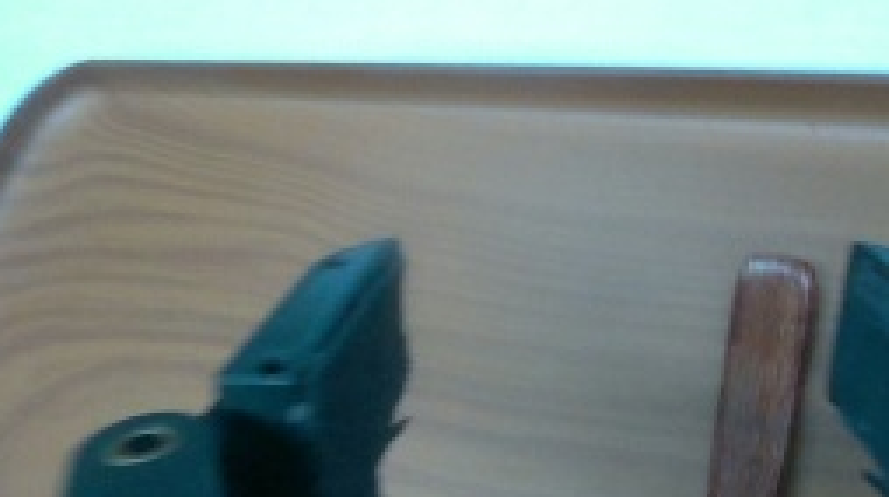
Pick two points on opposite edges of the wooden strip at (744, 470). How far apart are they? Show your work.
True size ~ 1.3 cm
Endpoints: (712, 465), (781, 476)
Size in the image = sqrt((781 - 712)**2 + (476 - 465)**2) = 70 px
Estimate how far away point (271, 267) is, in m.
0.22
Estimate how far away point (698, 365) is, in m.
0.16
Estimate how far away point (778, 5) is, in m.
0.20
